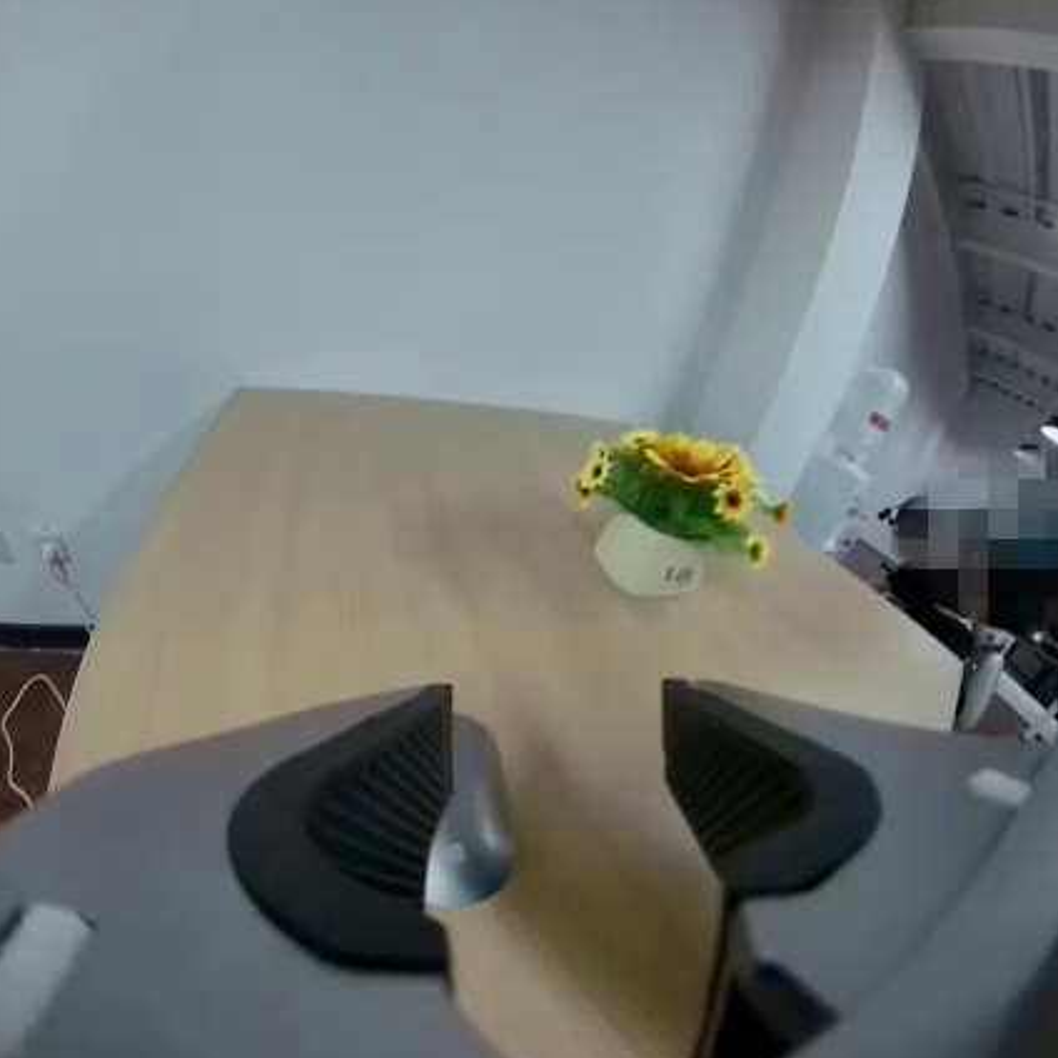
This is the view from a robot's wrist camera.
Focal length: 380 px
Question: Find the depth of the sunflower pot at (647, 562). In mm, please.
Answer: 372 mm

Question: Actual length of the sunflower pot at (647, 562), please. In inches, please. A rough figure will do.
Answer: 5 in

